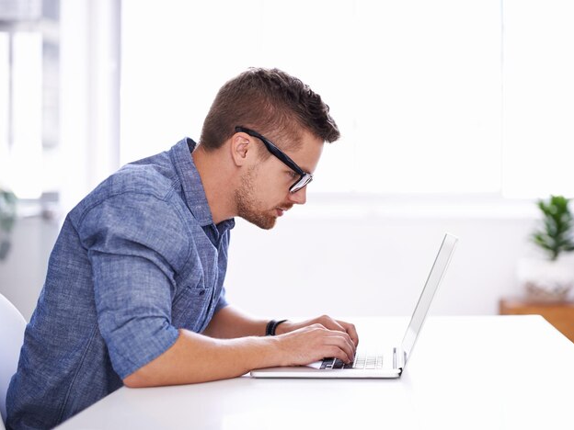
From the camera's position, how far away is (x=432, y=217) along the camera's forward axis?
161 inches

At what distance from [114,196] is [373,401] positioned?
573 millimetres

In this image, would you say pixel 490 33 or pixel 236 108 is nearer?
pixel 236 108

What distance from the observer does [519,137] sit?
416 centimetres

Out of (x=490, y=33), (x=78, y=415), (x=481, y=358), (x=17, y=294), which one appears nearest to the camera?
(x=78, y=415)

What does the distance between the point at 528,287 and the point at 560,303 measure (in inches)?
6.7

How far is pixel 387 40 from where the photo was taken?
4187 mm

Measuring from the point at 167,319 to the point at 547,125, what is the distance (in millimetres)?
3326

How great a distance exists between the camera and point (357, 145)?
4.27m

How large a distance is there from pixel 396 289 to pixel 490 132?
988 mm

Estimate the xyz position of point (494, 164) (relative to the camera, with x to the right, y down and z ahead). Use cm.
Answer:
(112, -28, 420)

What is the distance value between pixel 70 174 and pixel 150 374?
2.88 m

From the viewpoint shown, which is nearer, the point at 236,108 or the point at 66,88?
the point at 236,108

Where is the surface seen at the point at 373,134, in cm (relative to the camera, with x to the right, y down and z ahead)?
(48, -44, 426)

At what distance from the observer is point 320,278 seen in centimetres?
415

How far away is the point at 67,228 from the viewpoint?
148 centimetres

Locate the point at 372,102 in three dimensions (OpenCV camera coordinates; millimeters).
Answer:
(464, -614, 4238)

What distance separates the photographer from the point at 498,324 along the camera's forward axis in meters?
1.90

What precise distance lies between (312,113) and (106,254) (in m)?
0.55

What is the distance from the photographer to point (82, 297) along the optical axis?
1.45 meters

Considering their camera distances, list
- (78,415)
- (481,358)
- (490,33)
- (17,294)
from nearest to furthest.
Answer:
1. (78,415)
2. (481,358)
3. (17,294)
4. (490,33)

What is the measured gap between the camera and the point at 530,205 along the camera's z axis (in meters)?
4.14

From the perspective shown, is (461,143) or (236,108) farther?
(461,143)
